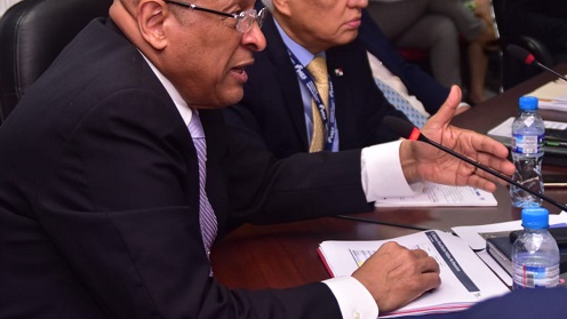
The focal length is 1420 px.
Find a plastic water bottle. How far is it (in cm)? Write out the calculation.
Position in the image: (527, 152)
Opposite edges: (526, 206), (529, 96)
Span in pixels = √((529 - 526)² + (206 - 96)²) = 110 px
Physical span ≈ 19.7 cm
Depth = focal length · physical span / span in pixels = 1420 · 19.7 / 110 = 254.3 cm
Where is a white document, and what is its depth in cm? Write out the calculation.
Position in the image: (450, 262)
Opposite edges: (320, 248), (508, 289)
Span in pixels = √((508 - 320)² + (289 - 248)²) = 192 px
Physical span ≈ 28.4 cm
Depth = focal length · physical span / span in pixels = 1420 · 28.4 / 192 = 210.0 cm
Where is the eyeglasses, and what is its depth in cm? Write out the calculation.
Position in the image: (239, 17)
Opposite edges: (162, 0), (262, 22)
Span in pixels = √((262 - 162)² + (22 - 0)²) = 102 px
Physical span ≈ 15.0 cm
Depth = focal length · physical span / span in pixels = 1420 · 15.0 / 102 = 208.8 cm
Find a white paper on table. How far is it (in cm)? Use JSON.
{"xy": [508, 226], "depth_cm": 223.6}
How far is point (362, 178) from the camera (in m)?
2.344
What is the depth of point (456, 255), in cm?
213.2
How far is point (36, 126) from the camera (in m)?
1.936
